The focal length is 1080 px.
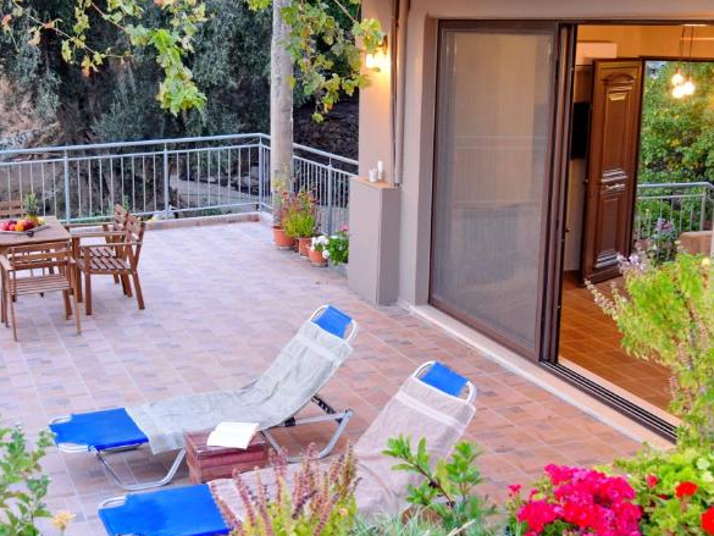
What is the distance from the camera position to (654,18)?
22.0 ft

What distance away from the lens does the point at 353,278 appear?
10418 millimetres

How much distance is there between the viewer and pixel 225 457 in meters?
5.86

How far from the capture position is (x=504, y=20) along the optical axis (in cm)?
823

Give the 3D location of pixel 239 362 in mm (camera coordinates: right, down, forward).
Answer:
(-904, 725, 8302)

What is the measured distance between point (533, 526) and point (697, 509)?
1.68ft

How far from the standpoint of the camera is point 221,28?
18.6m

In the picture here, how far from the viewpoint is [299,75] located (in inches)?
686

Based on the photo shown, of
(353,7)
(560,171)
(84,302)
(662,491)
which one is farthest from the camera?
(353,7)

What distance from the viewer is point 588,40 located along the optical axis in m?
10.1

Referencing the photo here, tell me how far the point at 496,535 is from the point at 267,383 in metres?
3.53

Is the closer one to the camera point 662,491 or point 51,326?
point 662,491

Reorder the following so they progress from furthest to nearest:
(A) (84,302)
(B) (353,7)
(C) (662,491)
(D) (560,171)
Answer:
1. (B) (353,7)
2. (A) (84,302)
3. (D) (560,171)
4. (C) (662,491)

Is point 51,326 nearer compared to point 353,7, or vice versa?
point 51,326

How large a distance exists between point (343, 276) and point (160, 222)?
3.25m

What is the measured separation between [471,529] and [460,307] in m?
5.79

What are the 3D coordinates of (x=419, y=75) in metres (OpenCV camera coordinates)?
(0.53, -1.66, 9.39)

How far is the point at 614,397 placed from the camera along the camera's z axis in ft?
24.3

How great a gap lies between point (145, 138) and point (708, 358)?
53.8 feet

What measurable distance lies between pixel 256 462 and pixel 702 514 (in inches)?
118

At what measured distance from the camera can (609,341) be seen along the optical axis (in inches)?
354

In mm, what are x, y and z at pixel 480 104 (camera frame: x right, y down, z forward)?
(984, -1310, 8746)

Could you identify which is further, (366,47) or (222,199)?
(222,199)
